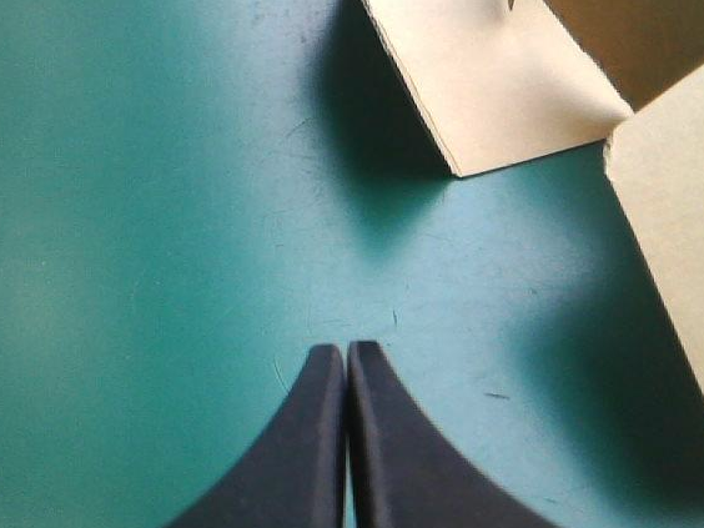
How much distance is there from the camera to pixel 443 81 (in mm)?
342

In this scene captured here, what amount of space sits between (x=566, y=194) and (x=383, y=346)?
0.12 meters

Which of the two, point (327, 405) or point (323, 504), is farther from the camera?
point (327, 405)

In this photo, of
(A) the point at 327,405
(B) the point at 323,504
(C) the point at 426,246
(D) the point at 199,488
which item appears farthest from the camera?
(C) the point at 426,246

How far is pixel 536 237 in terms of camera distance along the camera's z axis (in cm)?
29.3

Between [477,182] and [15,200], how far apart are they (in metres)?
0.23

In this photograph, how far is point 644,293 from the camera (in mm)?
279

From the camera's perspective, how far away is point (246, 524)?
0.07 metres

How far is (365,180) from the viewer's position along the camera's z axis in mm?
310

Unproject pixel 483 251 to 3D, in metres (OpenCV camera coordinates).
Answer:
(0.061, -0.006, 0.289)

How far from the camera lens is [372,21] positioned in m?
0.37

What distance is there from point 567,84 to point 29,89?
0.30 meters

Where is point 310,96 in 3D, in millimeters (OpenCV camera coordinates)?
(-23, -93, 339)

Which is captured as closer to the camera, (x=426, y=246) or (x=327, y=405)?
(x=327, y=405)

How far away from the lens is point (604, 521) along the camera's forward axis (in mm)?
234

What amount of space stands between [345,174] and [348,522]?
0.16m

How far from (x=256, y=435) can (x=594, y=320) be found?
0.15 meters

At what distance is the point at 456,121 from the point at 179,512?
0.741ft

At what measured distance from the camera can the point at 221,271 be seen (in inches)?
11.19

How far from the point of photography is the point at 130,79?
34.5 centimetres

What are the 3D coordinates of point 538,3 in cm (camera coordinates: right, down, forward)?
(11.4, -16.0, 37.4)

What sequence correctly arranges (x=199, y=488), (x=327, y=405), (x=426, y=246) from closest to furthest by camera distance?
(x=327, y=405) → (x=199, y=488) → (x=426, y=246)
